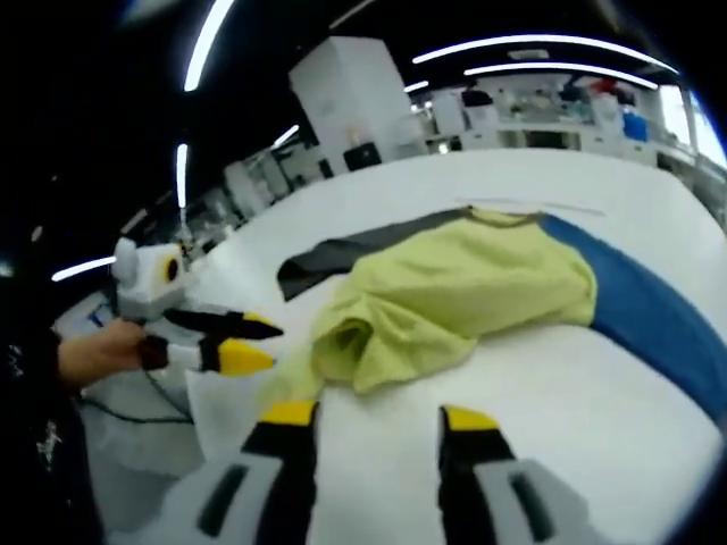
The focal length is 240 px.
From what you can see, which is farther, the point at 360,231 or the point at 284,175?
the point at 284,175

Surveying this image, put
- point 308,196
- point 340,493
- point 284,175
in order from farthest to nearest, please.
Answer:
point 284,175 > point 308,196 > point 340,493

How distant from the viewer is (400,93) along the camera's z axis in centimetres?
231.5

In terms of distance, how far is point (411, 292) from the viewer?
180mm

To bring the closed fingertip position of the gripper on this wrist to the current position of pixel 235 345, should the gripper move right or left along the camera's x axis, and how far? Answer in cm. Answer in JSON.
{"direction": "left", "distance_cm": 13.0}

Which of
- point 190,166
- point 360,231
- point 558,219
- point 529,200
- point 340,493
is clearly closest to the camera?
point 340,493

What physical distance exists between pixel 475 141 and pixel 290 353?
7.735ft

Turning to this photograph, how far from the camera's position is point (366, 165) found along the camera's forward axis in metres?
2.419

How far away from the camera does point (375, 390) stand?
18.3 cm

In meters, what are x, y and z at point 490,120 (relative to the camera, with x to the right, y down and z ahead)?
(1.093, -1.632, 1.606)

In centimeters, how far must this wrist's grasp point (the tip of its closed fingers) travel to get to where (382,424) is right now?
5.0

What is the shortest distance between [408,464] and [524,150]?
101.0cm

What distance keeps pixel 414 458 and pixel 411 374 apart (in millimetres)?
67

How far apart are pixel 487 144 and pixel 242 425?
2.440 m

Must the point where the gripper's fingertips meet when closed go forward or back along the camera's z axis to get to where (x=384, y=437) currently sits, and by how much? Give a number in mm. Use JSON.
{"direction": "forward", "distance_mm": 21}

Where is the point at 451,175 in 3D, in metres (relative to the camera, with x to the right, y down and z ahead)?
(0.219, -0.335, 0.588)

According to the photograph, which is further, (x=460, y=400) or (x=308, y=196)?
(x=308, y=196)

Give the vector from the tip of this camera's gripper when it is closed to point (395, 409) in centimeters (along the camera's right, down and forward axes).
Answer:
(0.5, 3.1, 3.5)

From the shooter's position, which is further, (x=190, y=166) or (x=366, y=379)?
(x=190, y=166)

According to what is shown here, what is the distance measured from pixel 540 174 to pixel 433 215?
0.333 m

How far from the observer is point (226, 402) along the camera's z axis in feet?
0.745

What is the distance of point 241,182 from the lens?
466.2 cm

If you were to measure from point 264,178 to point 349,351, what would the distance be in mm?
6221

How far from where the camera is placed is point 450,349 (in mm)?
173

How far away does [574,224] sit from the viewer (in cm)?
24.1

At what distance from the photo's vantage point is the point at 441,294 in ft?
0.571

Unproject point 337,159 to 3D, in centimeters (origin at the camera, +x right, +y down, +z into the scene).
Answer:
(-47.6, -178.4, 277.5)
